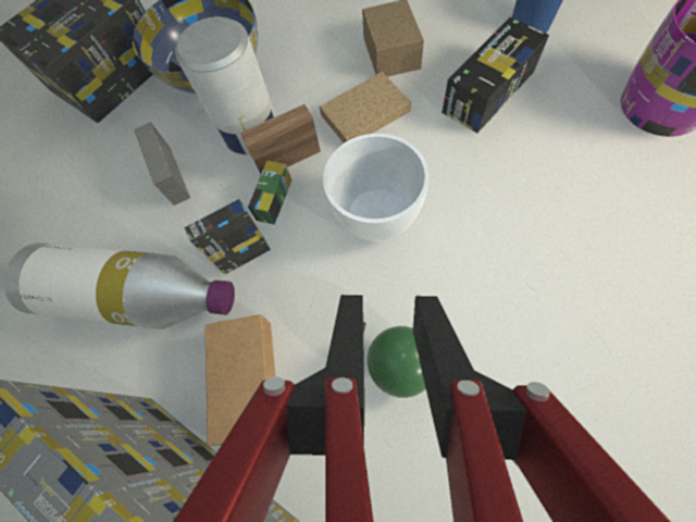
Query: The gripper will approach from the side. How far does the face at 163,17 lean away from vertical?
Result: 13°
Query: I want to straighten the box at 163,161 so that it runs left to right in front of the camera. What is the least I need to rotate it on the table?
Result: 63°
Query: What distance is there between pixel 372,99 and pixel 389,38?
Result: 71 mm
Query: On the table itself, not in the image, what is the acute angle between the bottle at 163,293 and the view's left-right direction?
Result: 8°
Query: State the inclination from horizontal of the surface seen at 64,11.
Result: 0°
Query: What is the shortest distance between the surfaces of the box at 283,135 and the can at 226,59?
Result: 13 mm
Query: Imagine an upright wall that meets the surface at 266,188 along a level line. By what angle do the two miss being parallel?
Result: 90°
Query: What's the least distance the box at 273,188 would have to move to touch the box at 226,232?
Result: 17 mm
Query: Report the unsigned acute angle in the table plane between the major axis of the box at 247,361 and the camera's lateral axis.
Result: 81°
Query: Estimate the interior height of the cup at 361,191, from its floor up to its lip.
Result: 65 mm
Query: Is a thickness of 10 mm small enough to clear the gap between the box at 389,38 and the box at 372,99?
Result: no
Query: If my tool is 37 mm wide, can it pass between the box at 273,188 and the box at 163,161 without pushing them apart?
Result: yes
